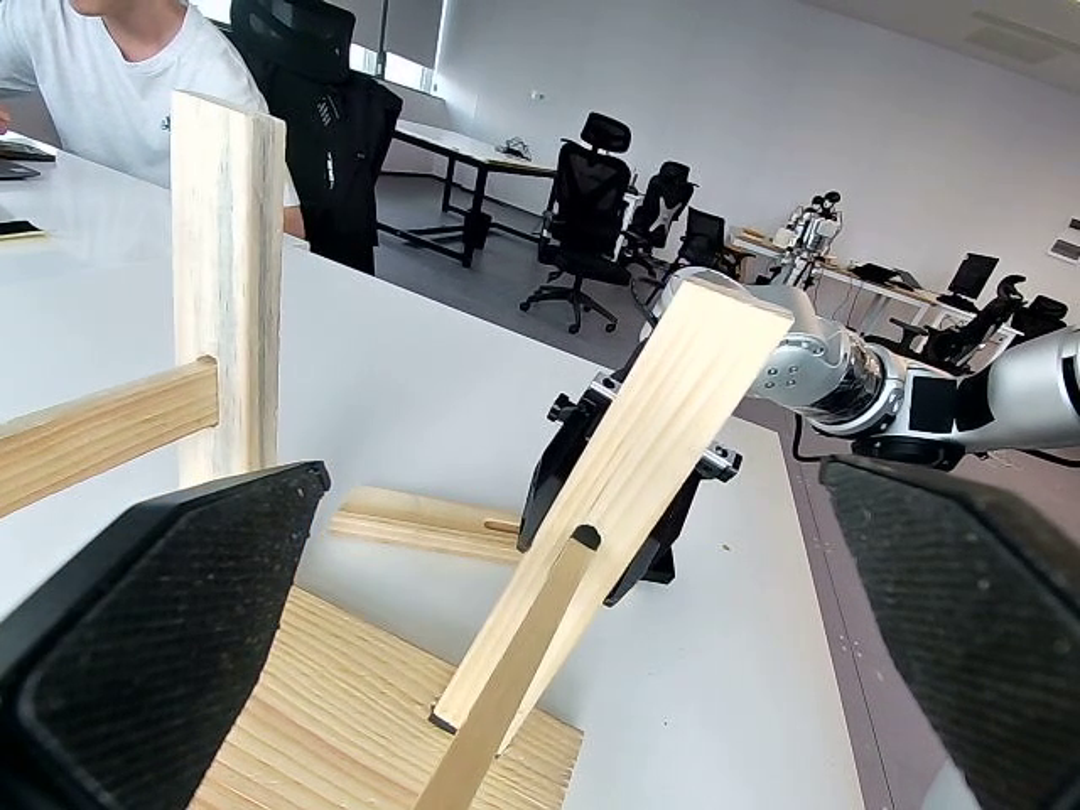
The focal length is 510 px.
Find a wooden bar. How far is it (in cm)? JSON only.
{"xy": [54, 448], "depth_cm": 15.2}
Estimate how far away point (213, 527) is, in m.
0.063
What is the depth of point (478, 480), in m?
0.426
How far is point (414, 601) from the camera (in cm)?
30.5
